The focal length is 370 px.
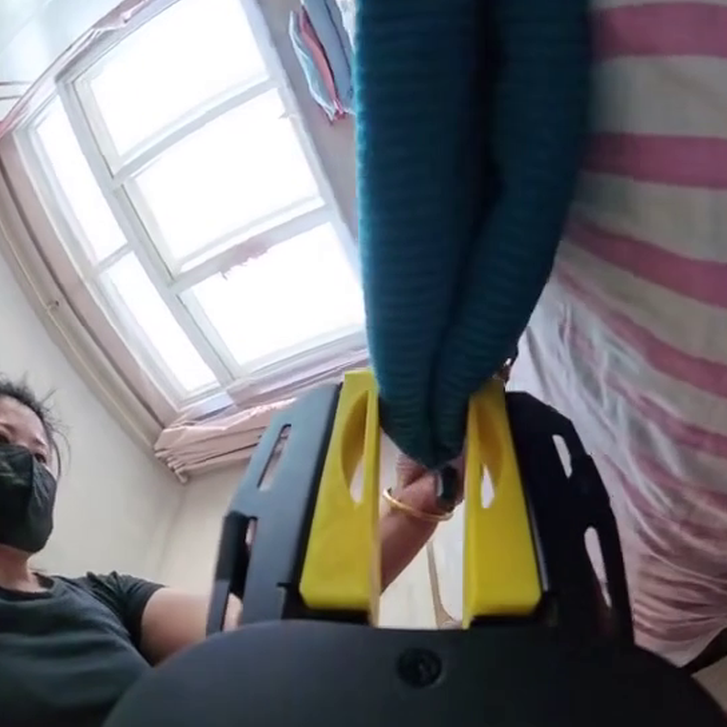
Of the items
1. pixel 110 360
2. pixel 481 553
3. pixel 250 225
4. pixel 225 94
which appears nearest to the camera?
pixel 481 553

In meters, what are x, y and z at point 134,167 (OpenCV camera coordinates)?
(-1.637, -1.344, 2.197)

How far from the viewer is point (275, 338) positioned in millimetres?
2971

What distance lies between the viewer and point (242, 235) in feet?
8.200

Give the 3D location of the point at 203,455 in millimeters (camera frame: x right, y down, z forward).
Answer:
(-1439, 785, 3160)

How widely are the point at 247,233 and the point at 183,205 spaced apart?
0.522 metres

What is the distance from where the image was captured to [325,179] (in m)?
2.113

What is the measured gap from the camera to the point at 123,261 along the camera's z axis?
266.3 cm

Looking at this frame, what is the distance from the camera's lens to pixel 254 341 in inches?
118.08

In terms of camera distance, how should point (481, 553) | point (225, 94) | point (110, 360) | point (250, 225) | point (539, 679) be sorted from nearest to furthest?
point (539, 679)
point (481, 553)
point (225, 94)
point (250, 225)
point (110, 360)

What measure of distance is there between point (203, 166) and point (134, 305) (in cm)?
134.3

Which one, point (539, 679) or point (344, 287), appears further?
point (344, 287)

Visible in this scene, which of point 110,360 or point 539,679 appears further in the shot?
point 110,360

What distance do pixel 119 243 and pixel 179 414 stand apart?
1.564m

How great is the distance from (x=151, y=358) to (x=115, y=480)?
1.078 m

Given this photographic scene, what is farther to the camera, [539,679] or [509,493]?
[509,493]

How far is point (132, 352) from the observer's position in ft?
9.744

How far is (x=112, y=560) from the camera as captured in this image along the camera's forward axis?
7.717 ft

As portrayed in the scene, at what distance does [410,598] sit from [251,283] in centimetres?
229.2

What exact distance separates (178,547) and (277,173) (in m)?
3.009

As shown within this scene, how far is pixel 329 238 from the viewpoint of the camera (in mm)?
2451

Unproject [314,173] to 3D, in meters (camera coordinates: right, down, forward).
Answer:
(-0.329, -1.165, 2.164)

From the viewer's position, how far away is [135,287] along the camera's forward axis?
9.168 ft
